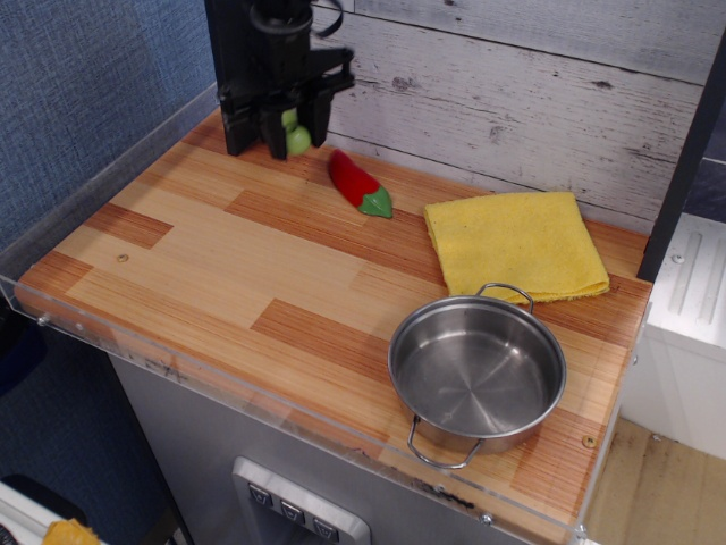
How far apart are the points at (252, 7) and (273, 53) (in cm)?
3.4
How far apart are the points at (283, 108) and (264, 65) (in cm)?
3.4
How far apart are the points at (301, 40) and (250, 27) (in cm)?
4.5
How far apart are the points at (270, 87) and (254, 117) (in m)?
0.028
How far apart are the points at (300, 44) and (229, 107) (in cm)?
6.5
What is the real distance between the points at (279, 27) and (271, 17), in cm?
0.9
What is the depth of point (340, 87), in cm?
51.1
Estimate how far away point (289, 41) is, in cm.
45.0
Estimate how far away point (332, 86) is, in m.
0.506
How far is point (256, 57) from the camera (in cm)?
48.7
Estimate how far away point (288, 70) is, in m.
0.467
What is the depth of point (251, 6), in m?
0.454
